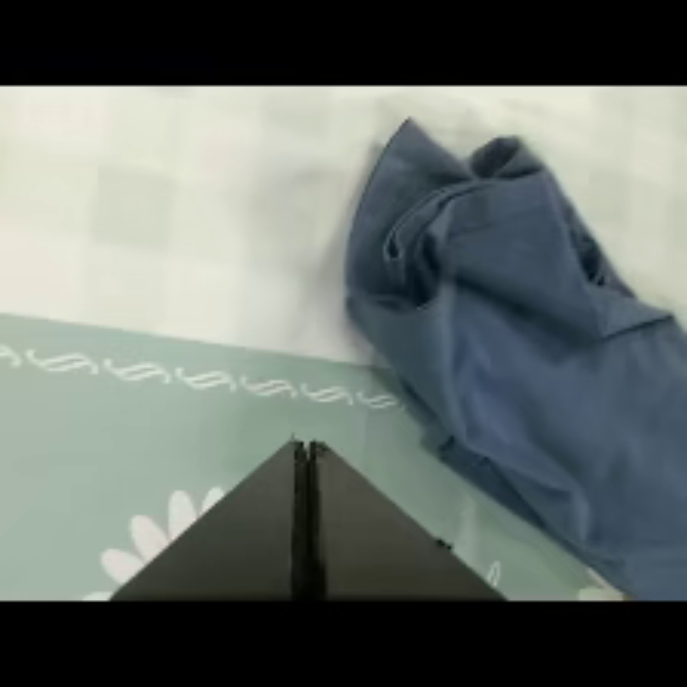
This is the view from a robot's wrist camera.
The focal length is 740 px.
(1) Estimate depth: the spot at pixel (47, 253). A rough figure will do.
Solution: 336 mm
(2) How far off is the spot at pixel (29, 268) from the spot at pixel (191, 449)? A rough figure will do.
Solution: 114 mm
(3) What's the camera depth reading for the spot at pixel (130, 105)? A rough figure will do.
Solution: 357 mm
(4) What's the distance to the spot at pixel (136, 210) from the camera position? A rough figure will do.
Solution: 356 mm
